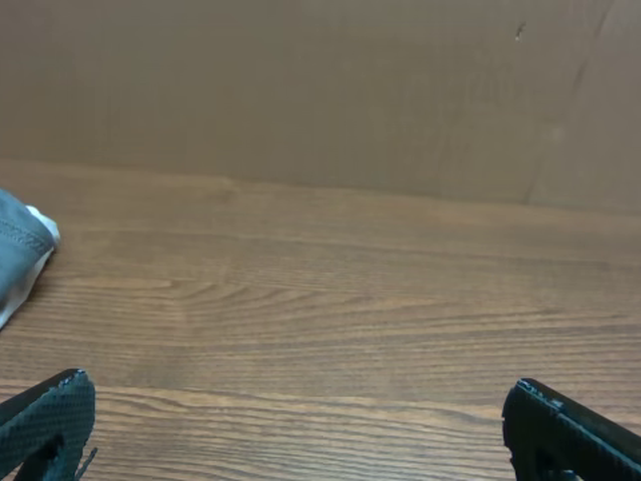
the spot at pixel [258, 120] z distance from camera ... 56.6cm
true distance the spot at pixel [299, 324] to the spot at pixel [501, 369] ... 16.5cm
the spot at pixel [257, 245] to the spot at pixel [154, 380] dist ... 19.6cm
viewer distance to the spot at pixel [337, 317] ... 37.7cm
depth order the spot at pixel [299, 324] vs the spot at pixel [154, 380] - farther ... The spot at pixel [299, 324]
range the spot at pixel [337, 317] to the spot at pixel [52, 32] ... 46.6cm
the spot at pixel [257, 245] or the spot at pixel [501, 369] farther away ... The spot at pixel [257, 245]
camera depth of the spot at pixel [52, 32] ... 49.2cm
